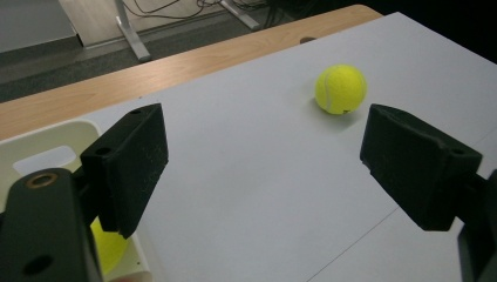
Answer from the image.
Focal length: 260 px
is the ball at pixel [341, 88] thinner than 3.8 cm across
(Y/N) -> N
Where along the depth axis is the bin at pixel [34, 146], counting from the camera? -> Roughly 20.0 cm
If you stretched a string from the ball at pixel [341, 88] straight to the bin at pixel [34, 146], how long would it be? -> Roughly 31.7 cm
